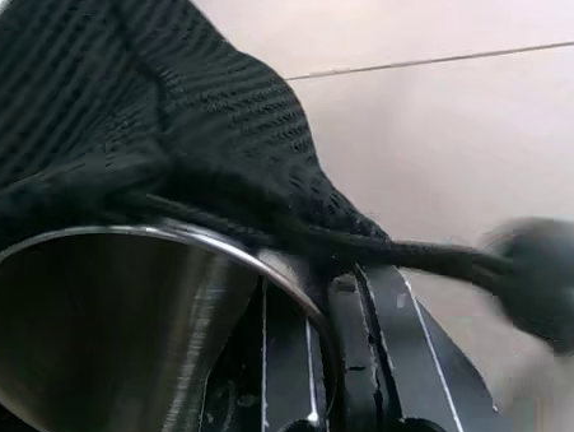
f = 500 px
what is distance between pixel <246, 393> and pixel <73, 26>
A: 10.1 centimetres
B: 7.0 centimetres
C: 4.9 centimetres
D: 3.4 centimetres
B: 7.0 centimetres
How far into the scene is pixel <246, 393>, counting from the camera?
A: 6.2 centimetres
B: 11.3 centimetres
A: 6.2 centimetres
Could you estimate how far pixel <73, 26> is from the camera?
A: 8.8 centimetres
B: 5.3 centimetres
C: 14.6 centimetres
A: 8.8 centimetres
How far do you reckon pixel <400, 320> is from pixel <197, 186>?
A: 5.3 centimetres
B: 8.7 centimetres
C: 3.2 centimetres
C: 3.2 centimetres
